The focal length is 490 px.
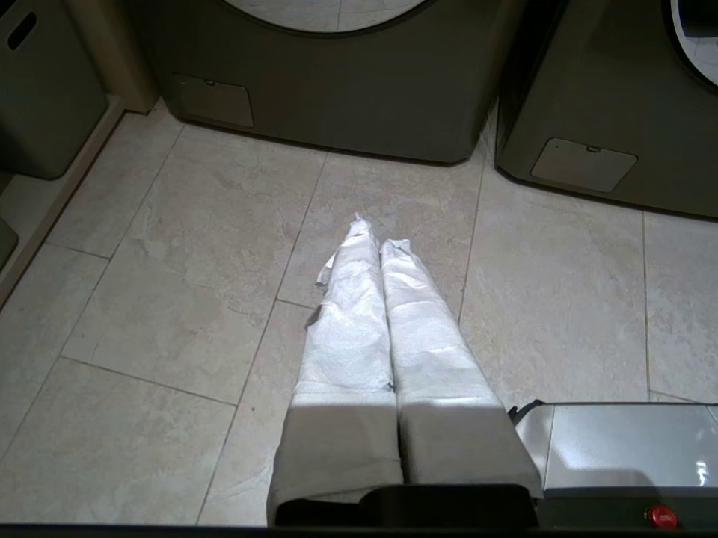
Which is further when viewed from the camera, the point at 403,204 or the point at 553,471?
the point at 403,204

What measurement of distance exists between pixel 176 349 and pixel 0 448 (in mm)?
337

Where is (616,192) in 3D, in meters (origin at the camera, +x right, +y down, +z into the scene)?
(0.533, -0.160, 1.043)

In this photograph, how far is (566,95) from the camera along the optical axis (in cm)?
87.4

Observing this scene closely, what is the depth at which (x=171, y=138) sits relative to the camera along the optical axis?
3.818 ft

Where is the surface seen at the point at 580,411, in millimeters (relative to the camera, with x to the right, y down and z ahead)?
(270, 175, 609)

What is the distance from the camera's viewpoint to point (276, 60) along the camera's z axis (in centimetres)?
93.4

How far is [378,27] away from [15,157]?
74.1 cm

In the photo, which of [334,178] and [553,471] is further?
[334,178]

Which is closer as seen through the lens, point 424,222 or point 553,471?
point 553,471

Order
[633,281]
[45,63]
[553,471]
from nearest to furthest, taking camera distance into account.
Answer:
[553,471] < [45,63] < [633,281]

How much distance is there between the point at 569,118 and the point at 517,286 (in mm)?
327

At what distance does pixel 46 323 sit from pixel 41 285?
0.09m

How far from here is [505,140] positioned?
105.0 cm

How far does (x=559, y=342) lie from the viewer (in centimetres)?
93.3

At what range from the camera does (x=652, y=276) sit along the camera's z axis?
1006 mm

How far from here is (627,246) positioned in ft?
3.41

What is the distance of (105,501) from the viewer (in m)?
0.78

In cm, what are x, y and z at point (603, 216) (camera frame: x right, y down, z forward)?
(52.1, -11.4, 107.6)

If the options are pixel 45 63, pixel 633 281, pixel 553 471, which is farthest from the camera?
pixel 633 281

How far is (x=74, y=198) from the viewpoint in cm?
106.5

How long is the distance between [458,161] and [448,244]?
218 mm

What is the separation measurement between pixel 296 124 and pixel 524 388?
71.9cm
